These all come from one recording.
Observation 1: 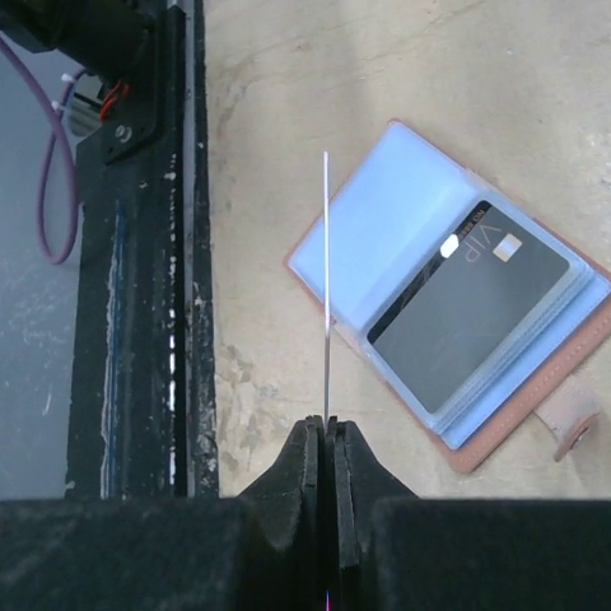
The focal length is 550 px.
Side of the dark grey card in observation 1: right.
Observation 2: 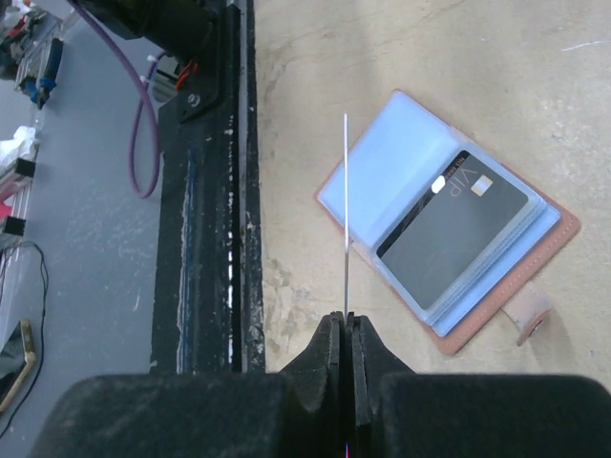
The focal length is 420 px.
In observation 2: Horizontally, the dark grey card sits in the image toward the right.
